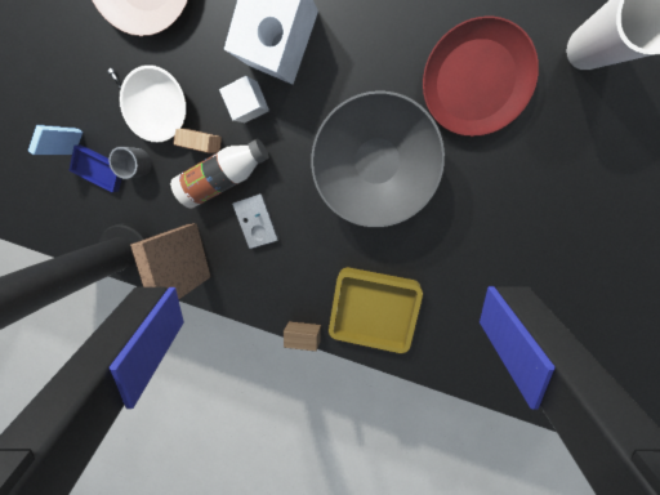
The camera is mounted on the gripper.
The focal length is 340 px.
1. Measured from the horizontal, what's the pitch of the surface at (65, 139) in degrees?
90
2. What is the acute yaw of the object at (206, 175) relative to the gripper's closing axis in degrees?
27
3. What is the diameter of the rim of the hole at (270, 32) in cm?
3.1
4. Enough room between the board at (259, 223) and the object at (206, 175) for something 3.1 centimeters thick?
Nope
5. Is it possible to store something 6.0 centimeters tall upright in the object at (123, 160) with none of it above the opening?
Nope
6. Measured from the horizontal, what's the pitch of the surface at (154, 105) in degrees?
0
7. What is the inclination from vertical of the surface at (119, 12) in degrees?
62
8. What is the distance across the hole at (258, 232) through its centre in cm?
2.4
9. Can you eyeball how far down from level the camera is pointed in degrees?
73
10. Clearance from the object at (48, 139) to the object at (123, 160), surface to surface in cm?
7.8
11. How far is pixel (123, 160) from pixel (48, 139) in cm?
9.4
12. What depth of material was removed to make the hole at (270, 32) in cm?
5.4
